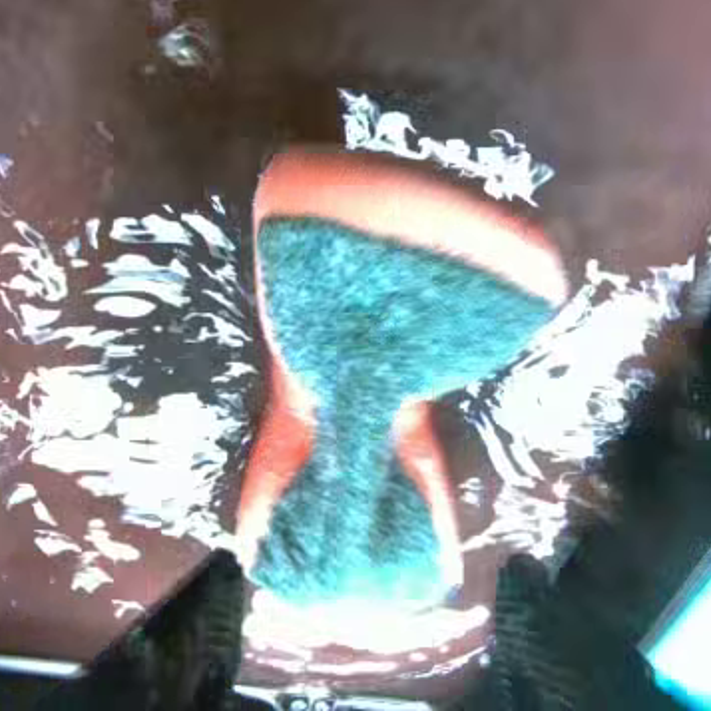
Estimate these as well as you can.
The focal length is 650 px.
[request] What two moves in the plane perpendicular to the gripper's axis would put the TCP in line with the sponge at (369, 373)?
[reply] Right: 0.1 cm, up: 2.5 cm.
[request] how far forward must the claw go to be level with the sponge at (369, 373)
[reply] 1.9 cm.
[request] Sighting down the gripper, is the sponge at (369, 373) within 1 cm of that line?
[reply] No.
